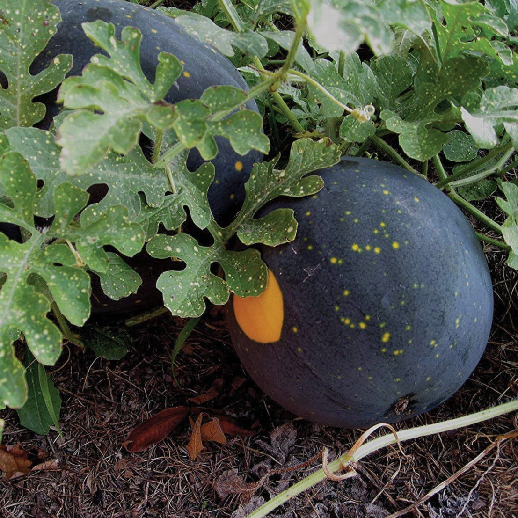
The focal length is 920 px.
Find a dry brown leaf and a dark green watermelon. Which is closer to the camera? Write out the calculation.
Dry brown leaf: at (228, 422), depth ~ 94.9 cm
Dark green watermelon: at (368, 301), depth ~ 76.8 cm
Depths: 76.8 < 94.9
Closer: dark green watermelon
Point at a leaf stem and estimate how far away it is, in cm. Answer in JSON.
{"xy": [463, 201], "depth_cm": 90.9}
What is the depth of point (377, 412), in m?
0.823
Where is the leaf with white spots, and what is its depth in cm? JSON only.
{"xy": [103, 172], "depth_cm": 75.7}
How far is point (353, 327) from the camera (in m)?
0.773
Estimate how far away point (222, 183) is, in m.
0.838
